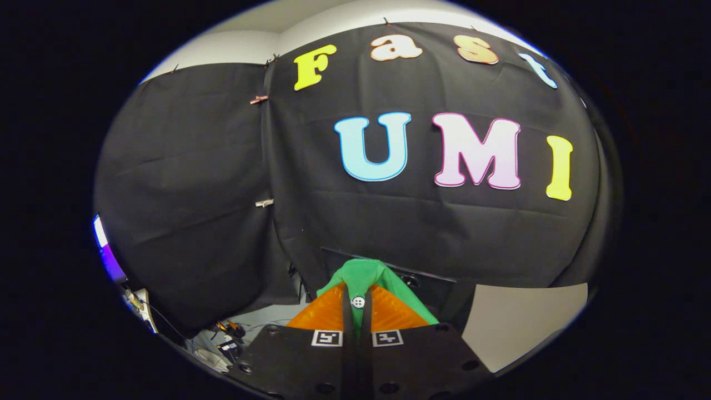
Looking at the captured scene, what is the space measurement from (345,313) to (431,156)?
2.135ft

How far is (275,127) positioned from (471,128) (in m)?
0.964

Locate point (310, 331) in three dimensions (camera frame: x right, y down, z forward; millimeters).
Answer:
(-24, 69, 66)

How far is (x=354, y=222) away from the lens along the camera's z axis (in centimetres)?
83.5

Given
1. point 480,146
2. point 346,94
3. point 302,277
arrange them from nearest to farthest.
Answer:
point 480,146 < point 346,94 < point 302,277

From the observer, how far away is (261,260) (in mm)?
992

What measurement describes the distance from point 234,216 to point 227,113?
659mm

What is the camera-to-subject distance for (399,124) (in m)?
0.617

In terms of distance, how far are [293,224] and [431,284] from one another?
2.814 ft

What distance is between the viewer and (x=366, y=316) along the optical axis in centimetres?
9.0

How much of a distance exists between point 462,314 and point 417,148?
0.616m

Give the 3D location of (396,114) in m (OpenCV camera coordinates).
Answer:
(0.143, -0.413, 0.606)

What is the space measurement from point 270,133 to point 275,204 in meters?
0.464

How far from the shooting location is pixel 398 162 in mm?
668

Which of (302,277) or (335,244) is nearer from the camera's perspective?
(335,244)

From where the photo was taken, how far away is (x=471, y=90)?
44.3 centimetres

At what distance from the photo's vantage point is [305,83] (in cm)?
69.7

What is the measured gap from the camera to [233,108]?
665mm

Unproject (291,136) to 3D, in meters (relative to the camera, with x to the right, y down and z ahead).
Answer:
(-0.351, -0.418, 0.829)

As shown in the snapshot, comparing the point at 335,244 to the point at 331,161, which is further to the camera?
the point at 335,244

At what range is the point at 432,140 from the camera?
588mm

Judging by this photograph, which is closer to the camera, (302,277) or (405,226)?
(405,226)

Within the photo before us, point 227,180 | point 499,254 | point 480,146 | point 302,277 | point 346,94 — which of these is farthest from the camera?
point 302,277
